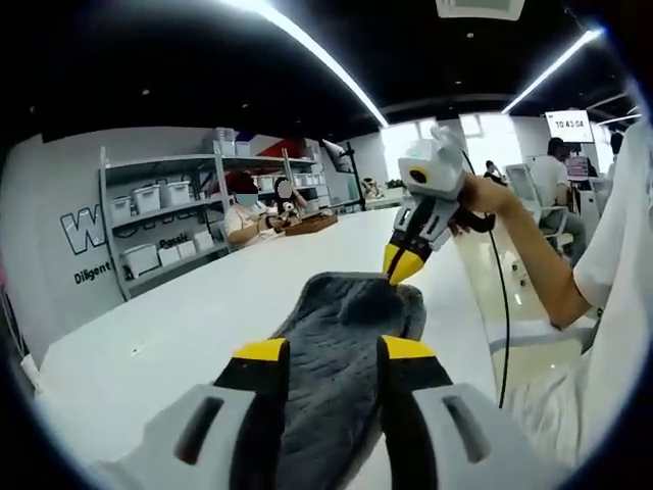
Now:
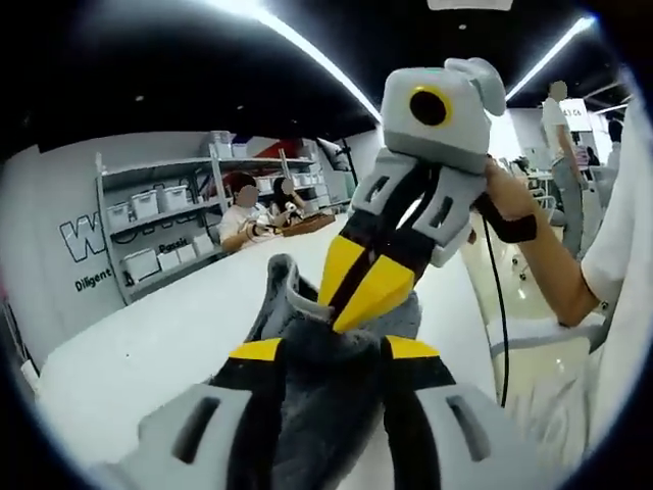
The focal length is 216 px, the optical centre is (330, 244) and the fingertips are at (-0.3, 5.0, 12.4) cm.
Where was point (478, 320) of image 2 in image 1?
[480, 318]
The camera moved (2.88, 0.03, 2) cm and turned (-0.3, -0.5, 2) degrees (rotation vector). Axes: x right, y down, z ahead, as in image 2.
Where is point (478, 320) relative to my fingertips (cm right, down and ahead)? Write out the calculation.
In image 1: (480, 318)
Lens distortion: too large to triangulate
Estimated depth ≈ 21.6 cm
Right of the camera ≈ 18.9 cm
Down from the camera ≈ 9.7 cm
From the fingertips = (right, down, depth) - fingertips = (18.9, 9.7, 21.6) - (-0.3, 5.0, 12.4) = (19.2, 4.7, 9.2) cm
Between the fingers? no
